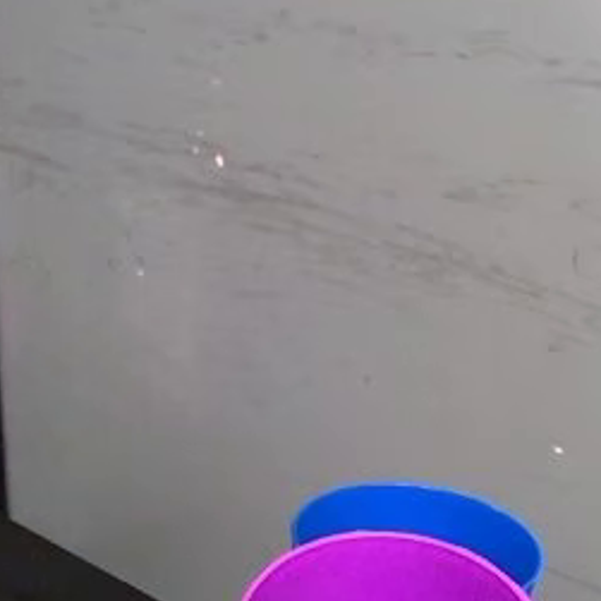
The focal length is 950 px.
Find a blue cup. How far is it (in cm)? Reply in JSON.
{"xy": [405, 508], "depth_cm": 26.8}
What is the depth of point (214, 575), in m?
0.892
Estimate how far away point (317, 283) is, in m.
0.729
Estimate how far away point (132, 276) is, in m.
0.854
